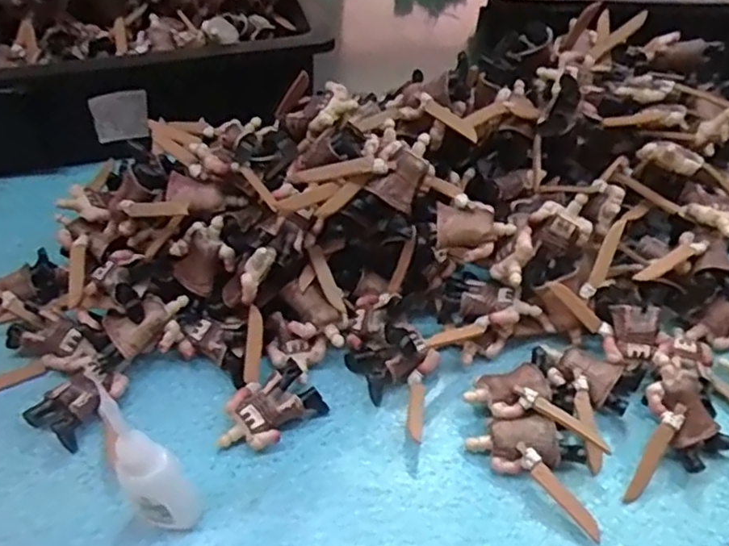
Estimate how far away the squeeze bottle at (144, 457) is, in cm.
29.9
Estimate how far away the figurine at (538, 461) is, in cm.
34.3
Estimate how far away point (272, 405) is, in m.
0.35
